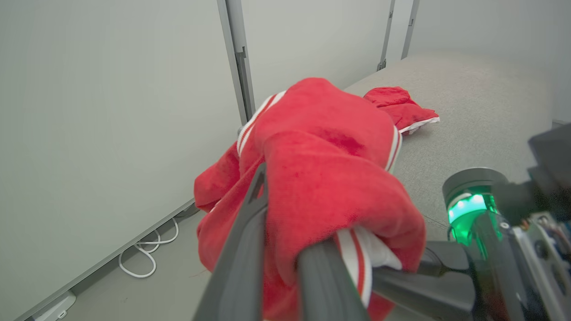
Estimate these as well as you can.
The scene depth at the surface at 448,9 is 41.6in.
Behind the surface at 313,211, at a greater camera distance, sits the surface at 439,270, by 1.9in.
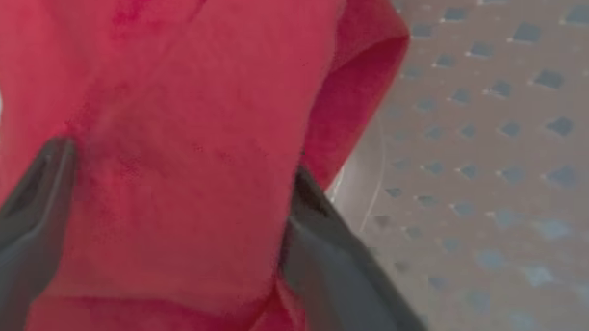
The scene depth at the surface at 468,121 is 5.8in.
